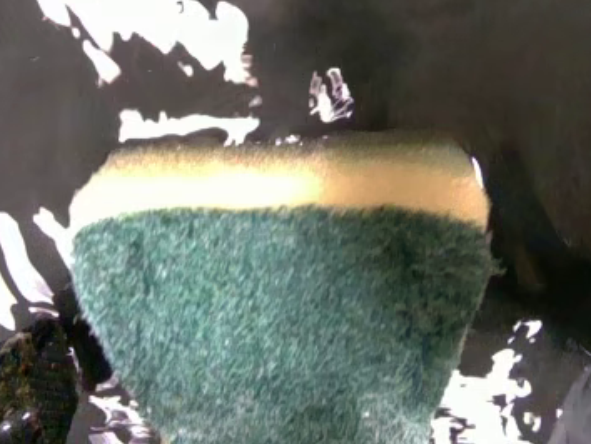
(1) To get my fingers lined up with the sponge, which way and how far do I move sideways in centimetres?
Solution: left 0.7 cm
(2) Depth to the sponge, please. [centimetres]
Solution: 7.4 cm
